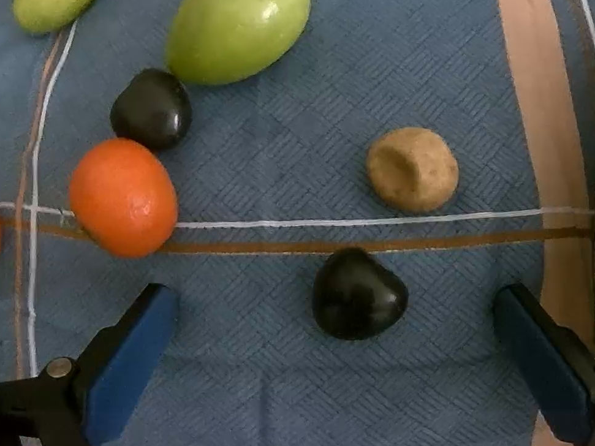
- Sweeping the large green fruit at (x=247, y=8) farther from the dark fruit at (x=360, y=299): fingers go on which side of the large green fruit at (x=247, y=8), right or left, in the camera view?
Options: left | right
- right
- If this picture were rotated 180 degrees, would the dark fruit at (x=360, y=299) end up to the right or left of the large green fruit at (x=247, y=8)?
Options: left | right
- left
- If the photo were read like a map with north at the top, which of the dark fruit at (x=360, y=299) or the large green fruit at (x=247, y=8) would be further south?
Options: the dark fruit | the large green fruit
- the dark fruit
